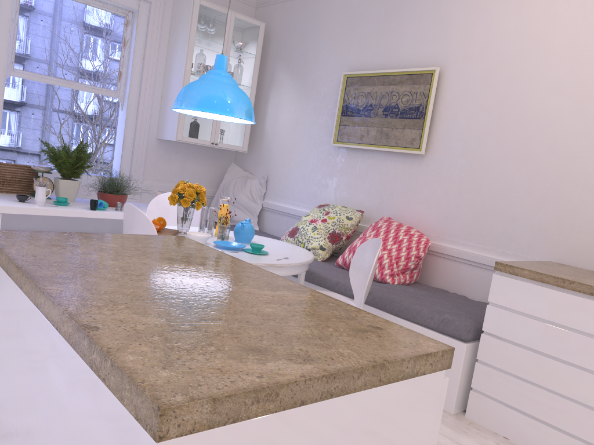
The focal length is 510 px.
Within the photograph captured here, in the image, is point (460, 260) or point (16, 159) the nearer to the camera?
point (460, 260)

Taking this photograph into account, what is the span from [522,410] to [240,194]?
345 cm

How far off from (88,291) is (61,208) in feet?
9.59

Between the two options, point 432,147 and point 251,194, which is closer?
point 432,147

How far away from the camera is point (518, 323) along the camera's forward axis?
2.53 meters

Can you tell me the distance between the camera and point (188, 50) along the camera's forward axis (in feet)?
15.4

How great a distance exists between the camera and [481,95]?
3495mm

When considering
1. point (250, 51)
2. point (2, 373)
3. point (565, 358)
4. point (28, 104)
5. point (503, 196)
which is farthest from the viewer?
point (28, 104)

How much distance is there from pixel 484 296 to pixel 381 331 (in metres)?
2.56

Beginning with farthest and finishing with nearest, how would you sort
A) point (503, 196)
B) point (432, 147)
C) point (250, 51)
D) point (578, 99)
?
point (250, 51)
point (432, 147)
point (503, 196)
point (578, 99)

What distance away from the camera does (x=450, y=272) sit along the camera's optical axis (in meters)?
3.61

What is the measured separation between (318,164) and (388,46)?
1.18 m

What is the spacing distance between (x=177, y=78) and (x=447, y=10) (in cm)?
245

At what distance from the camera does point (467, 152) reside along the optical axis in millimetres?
3552

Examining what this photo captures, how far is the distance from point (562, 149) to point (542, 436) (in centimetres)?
165

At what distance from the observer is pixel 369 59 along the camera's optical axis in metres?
4.27

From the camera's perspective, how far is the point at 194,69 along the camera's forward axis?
476 centimetres

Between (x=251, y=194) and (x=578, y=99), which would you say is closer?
(x=578, y=99)

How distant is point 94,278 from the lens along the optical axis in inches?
45.6

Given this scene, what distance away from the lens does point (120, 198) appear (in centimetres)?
416

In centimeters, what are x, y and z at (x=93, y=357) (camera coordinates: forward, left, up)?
(80, 31, -21)

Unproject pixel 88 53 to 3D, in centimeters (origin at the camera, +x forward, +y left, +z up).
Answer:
(465, 188, 153)

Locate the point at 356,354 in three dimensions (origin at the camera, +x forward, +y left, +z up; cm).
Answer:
(93, -11, -24)
